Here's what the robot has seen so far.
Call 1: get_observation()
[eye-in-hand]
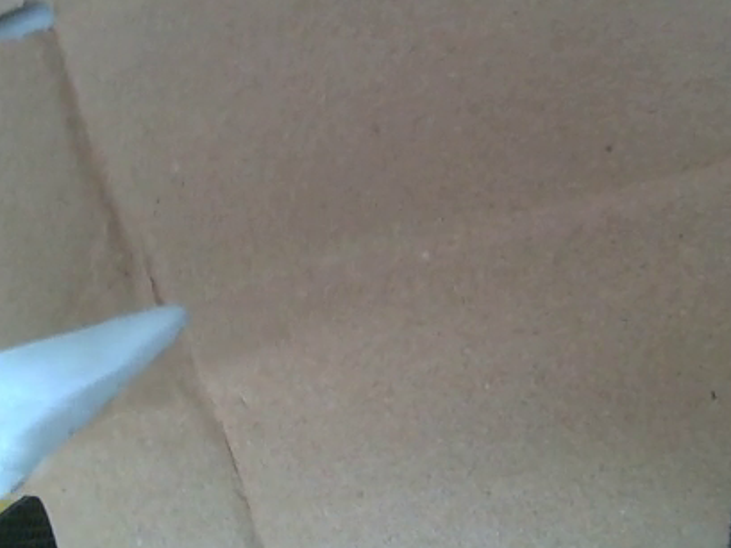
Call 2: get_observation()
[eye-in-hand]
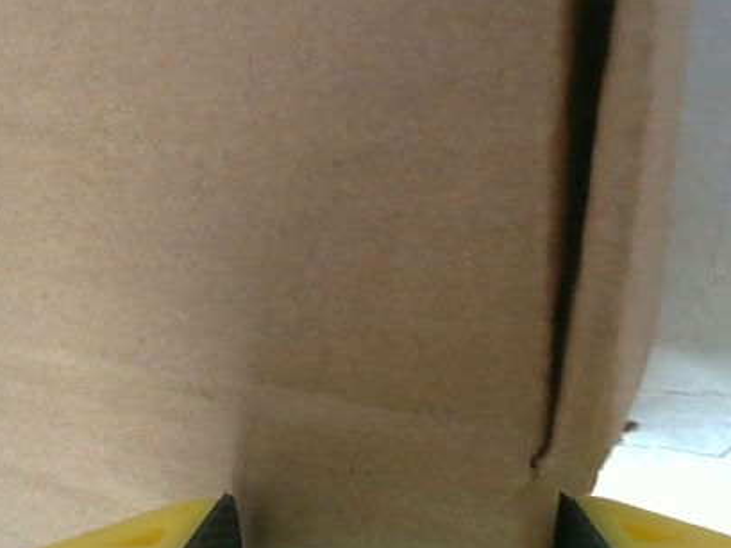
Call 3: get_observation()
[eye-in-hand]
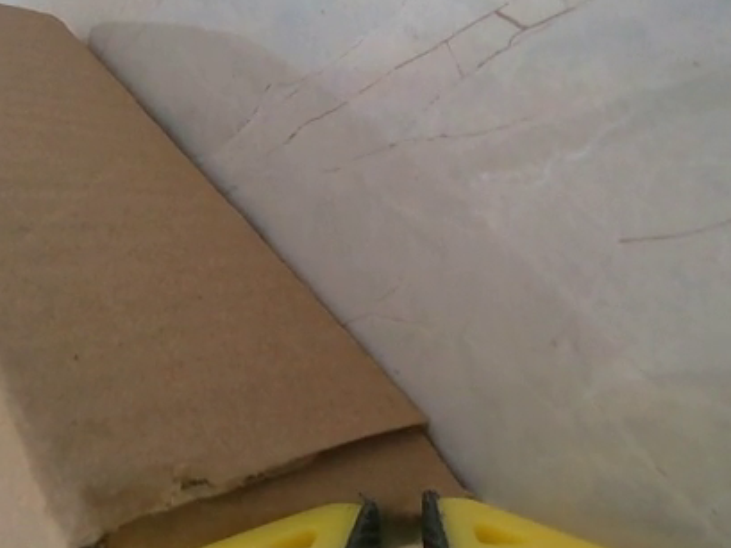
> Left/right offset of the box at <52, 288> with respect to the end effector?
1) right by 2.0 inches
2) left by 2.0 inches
2) left by 2.0 inches
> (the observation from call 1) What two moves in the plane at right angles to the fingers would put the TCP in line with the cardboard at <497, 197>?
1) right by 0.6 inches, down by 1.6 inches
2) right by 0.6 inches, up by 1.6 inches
2) right by 0.6 inches, up by 1.6 inches
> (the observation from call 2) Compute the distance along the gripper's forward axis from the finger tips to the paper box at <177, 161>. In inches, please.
0.4 inches
